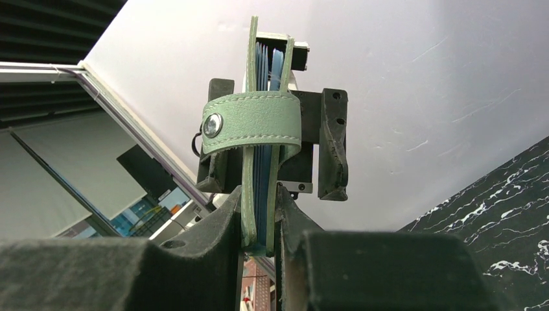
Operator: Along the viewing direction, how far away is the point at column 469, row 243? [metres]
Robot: About 0.565 metres.
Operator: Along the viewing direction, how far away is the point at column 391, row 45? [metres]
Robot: About 0.683 metres.
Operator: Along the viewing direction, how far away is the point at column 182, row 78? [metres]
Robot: About 0.764 metres.
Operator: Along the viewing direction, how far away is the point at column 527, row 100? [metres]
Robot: About 0.673 metres.
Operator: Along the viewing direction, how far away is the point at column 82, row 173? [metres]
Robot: About 3.044 metres.
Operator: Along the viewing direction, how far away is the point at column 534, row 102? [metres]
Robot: About 0.672 metres.
